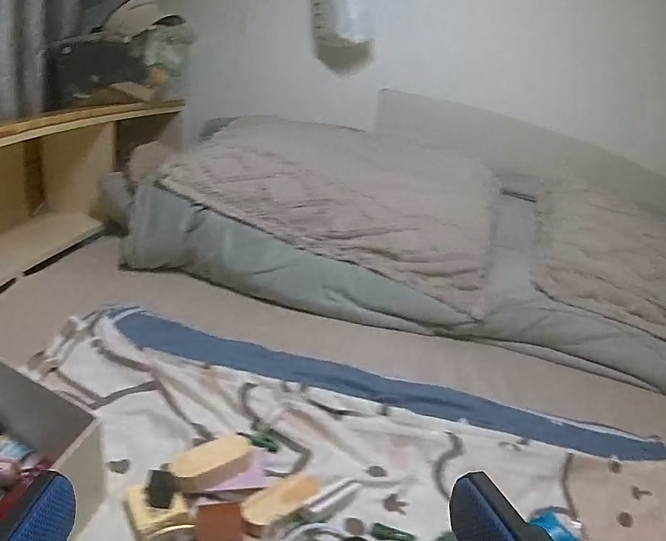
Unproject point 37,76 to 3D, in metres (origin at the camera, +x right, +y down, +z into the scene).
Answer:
(-0.762, -0.576, 0.944)

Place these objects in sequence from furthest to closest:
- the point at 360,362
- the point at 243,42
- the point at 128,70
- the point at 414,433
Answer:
the point at 243,42, the point at 128,70, the point at 360,362, the point at 414,433

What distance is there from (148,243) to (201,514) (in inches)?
23.07

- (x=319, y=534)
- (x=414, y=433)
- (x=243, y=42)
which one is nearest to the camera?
(x=319, y=534)

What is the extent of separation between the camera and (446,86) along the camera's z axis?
1.081m

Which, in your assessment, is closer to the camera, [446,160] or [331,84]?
[446,160]

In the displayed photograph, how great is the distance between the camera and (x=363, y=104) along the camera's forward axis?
3.747 feet

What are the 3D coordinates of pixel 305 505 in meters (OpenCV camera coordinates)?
(-0.022, 0.223, 0.386)

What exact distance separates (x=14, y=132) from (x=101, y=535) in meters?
0.700

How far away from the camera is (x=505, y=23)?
3.231 ft

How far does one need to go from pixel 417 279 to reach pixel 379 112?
1.771ft

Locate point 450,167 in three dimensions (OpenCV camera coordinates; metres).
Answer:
(0.274, -0.243, 1.001)

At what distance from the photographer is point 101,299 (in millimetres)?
722

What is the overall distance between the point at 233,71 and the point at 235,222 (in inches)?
23.27

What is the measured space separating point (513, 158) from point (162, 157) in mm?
873

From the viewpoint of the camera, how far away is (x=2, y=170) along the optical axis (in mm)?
860

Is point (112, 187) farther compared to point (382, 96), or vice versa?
point (382, 96)

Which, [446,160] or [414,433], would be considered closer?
[414,433]

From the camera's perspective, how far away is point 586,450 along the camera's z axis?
52.9cm

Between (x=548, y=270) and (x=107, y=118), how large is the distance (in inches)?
39.57

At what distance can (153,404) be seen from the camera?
0.501m

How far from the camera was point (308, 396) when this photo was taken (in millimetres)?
538

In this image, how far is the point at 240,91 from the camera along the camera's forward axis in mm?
1188
